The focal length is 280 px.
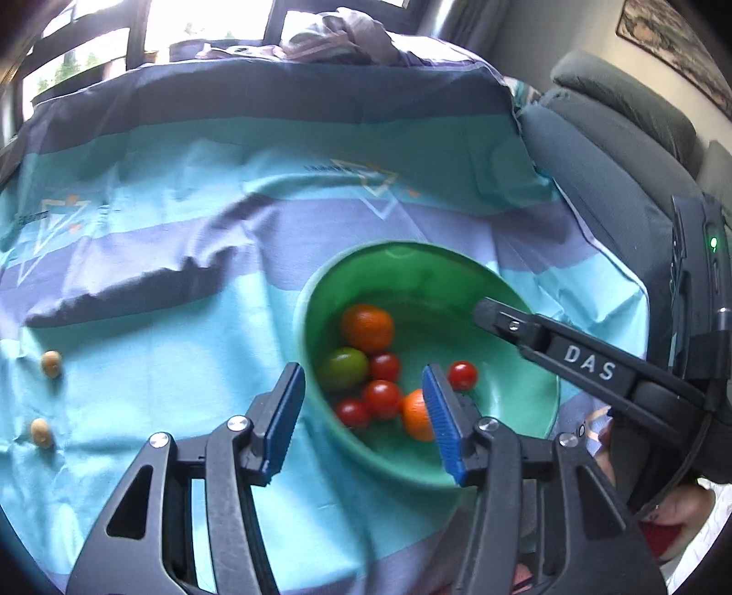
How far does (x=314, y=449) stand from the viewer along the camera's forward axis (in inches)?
6.06

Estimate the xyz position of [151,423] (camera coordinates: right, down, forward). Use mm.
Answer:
(-171, 97, 157)

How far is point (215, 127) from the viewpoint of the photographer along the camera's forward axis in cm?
38.7

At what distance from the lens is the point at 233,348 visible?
0.21m

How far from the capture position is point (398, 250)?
0.25m

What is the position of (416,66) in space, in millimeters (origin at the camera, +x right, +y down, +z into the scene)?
(103, -483, 427)

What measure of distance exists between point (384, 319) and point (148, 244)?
0.29 m

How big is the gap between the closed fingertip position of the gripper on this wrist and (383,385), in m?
0.08

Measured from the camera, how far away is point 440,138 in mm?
525

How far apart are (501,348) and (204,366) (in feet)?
0.89

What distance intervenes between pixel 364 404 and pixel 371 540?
0.10 m

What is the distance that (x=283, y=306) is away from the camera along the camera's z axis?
0.853 ft

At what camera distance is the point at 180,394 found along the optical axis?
18.2 cm

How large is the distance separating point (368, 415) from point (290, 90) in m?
0.57

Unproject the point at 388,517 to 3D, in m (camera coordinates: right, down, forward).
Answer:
(0.015, 0.153, 0.154)

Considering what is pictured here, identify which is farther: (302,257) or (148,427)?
(302,257)

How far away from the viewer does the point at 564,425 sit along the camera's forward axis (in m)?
0.26

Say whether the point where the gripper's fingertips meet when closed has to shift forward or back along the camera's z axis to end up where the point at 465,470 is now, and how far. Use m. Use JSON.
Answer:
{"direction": "back", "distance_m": 0.067}

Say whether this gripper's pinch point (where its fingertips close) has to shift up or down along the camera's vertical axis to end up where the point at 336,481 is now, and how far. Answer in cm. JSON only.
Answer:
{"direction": "down", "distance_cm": 7.9}

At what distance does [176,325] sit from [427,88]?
0.59 meters

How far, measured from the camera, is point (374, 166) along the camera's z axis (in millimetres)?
515

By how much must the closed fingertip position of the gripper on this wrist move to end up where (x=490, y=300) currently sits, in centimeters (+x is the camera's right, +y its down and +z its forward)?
(7.4, -3.4, 2.7)

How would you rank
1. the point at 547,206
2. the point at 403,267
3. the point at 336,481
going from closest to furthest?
the point at 336,481, the point at 403,267, the point at 547,206

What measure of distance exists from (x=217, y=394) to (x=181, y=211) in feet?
0.88

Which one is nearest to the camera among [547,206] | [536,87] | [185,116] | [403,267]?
[403,267]

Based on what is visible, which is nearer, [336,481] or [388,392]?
[336,481]

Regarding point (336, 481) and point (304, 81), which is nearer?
point (336, 481)
